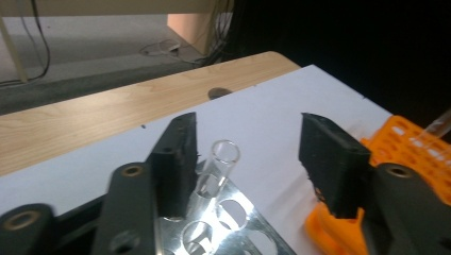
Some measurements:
### How far does the orange plastic rack seen at 401,146 sit from the test tube seen at 222,159 (millimeters)? Tell me briefly.
About 262 mm, straight-line.

### I'm trying to tell which is farther from the camera, the orange plastic rack or the test tube seen at 222,159. Answer in a sentence.
The orange plastic rack sits farther back.

### Ignore everything else; how wide is the test tube seen at 222,159 (millimeters)? Tell me briefly.
Close to 14 mm.

